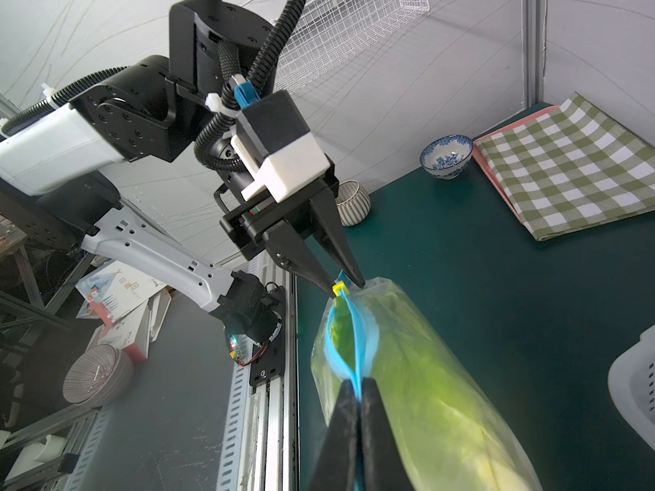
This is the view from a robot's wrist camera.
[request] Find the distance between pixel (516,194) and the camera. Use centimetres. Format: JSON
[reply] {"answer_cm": 50.4}
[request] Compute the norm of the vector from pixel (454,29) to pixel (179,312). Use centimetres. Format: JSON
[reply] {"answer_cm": 95.2}
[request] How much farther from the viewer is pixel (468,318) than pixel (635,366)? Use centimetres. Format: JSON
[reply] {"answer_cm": 20.0}
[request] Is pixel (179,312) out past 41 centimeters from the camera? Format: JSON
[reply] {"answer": true}
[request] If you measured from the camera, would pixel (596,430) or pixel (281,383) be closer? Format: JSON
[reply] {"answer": "pixel (596,430)"}
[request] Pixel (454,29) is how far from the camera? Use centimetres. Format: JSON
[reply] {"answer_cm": 56.1}
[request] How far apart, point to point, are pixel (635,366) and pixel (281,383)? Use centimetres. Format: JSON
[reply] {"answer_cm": 47.9}
